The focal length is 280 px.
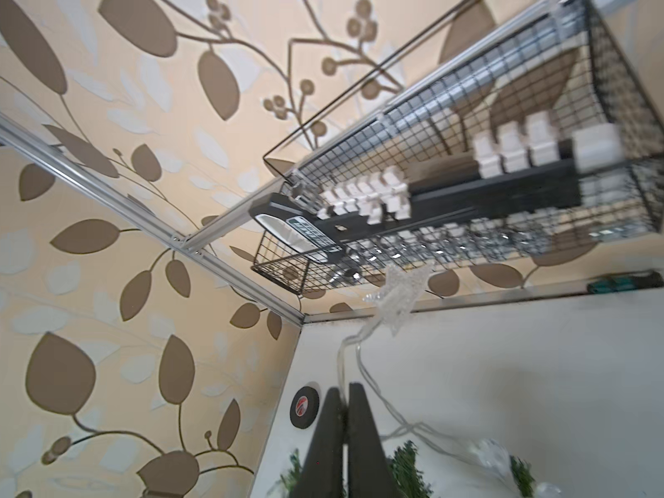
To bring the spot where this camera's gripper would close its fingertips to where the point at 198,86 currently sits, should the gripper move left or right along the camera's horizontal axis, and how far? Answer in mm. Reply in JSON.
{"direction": "left", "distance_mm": 180}

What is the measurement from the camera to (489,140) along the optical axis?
6.84 inches

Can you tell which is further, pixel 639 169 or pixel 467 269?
pixel 467 269

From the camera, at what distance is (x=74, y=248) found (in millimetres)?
624

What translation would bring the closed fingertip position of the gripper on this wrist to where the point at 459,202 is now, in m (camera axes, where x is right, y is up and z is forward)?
(0.093, 0.082, 0.109)

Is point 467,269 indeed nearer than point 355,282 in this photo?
No

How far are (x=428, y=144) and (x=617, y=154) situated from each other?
0.21 meters

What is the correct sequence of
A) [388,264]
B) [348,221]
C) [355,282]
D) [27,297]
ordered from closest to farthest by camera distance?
[348,221] → [388,264] → [355,282] → [27,297]

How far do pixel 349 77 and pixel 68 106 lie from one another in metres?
0.50

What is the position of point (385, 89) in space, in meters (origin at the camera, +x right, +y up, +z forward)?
(0.062, 0.171, 0.316)

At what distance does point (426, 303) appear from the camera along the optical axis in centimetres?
64.2

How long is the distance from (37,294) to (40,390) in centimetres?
17.2

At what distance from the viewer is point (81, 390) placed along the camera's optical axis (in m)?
0.59

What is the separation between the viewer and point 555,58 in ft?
0.81

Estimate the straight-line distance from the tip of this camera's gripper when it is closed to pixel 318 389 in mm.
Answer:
699

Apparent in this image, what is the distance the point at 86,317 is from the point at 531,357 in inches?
34.32

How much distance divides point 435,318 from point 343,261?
1.255 ft

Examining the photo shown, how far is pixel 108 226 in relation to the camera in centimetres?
67.2

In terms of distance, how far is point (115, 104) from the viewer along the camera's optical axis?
0.44m

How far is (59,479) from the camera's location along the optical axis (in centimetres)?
54.9

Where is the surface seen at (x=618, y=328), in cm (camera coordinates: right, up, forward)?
(42.0, -10.8, 39.6)

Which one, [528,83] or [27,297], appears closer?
[528,83]

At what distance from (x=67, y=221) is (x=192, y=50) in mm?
529

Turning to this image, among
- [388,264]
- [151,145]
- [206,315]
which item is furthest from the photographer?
[206,315]

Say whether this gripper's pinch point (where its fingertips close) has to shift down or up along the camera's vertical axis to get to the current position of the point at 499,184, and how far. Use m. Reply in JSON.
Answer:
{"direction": "up", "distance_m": 0.089}

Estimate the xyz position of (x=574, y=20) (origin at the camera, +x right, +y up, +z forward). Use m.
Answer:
(0.207, 0.183, 0.229)

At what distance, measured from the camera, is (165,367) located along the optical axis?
70.0 centimetres
